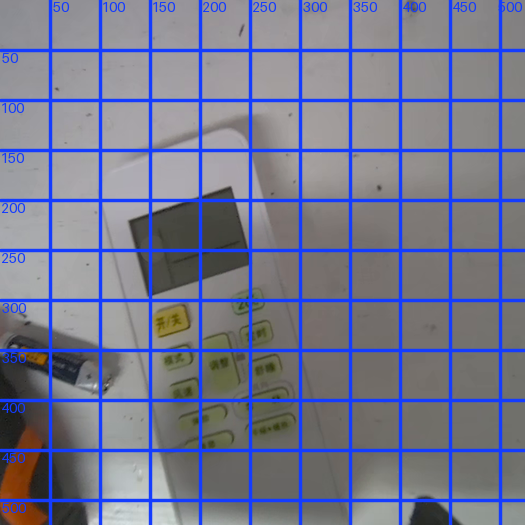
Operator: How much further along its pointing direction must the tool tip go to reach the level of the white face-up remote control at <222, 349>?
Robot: About 3.6cm.
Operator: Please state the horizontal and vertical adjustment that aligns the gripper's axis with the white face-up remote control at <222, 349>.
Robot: I'd say 0.8cm to the left and 2.4cm up.
